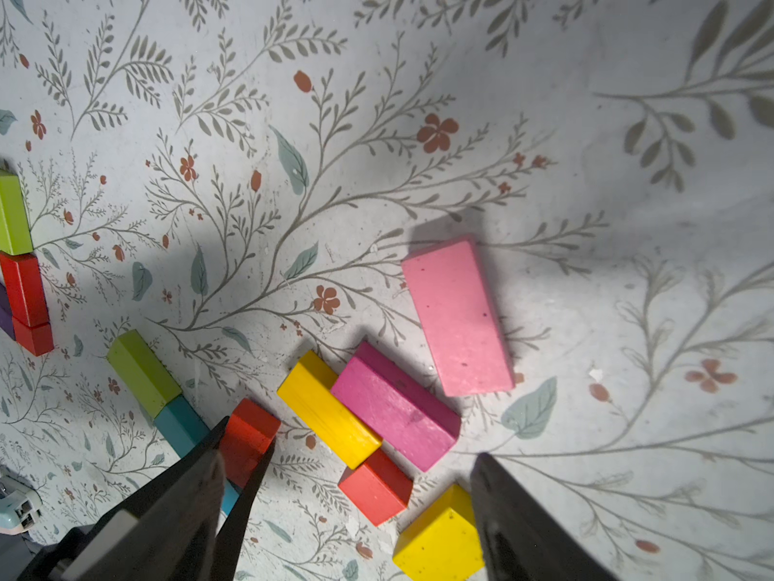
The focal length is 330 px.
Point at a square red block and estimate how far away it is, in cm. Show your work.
Pixel: (376, 487)
Opposite edges: (356, 506), (398, 467)
Size in the image = sqrt((398 - 356)**2 + (506 - 467)**2) = 57 px
Physical size ~ 3.2 cm
Depth = focal length * physical size / size in the image = 330 * 3.2 / 57 = 18.5 cm
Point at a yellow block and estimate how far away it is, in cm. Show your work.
Pixel: (305, 394)
Opposite edges: (293, 369), (370, 454)
Size in the image = sqrt((370 - 293)**2 + (454 - 369)**2) = 115 px
Physical size ~ 5.9 cm
Depth = focal length * physical size / size in the image = 330 * 5.9 / 115 = 16.9 cm
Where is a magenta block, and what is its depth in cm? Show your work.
Pixel: (376, 390)
Opposite edges: (345, 367), (448, 450)
Size in the image = sqrt((448 - 345)**2 + (450 - 367)**2) = 132 px
Physical size ~ 6.0 cm
Depth = focal length * physical size / size in the image = 330 * 6.0 / 132 = 15.0 cm
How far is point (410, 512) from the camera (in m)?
0.19
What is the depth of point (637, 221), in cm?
11.2
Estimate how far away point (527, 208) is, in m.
0.12
